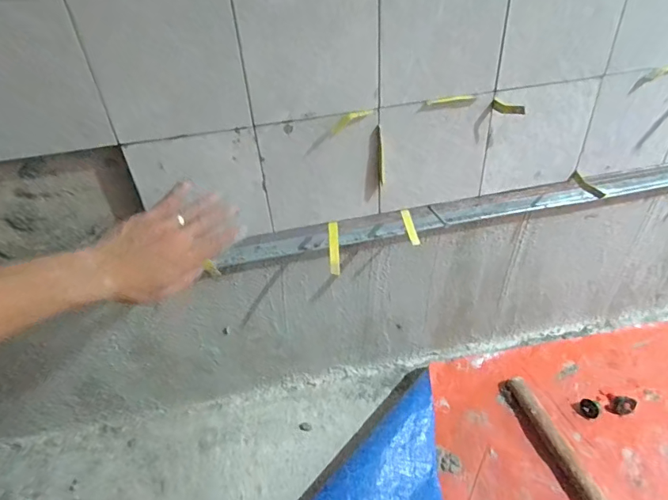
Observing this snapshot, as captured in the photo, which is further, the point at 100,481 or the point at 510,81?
the point at 100,481

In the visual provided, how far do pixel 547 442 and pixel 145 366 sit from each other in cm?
69.5

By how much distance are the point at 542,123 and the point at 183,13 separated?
461 mm

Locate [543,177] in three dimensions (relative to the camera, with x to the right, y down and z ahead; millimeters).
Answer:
(304, -105, 642)

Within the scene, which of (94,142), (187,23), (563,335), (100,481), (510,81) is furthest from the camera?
(563,335)

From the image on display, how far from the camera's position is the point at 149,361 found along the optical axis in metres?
0.761

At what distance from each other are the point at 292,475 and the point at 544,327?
573 millimetres

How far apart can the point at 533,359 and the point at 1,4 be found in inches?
37.76

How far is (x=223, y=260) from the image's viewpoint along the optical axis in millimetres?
635

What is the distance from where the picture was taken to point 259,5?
0.440m

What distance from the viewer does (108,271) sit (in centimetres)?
40.7

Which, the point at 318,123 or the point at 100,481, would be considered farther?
the point at 100,481

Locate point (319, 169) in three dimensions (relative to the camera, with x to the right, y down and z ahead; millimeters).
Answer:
(-19, -103, 565)

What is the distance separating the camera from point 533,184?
2.121ft

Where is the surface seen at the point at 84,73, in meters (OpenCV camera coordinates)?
(-0.256, -0.181, 0.452)

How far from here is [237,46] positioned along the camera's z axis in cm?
45.9

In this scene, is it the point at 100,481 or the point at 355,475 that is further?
the point at 100,481

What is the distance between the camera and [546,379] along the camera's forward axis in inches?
33.33

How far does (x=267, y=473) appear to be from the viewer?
74.1 centimetres

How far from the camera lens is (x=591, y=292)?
2.891 ft

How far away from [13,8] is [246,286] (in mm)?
424

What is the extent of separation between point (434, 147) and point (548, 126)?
0.161 metres

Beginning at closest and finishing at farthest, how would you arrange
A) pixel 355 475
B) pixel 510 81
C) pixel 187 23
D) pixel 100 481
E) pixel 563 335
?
pixel 187 23, pixel 510 81, pixel 355 475, pixel 100 481, pixel 563 335
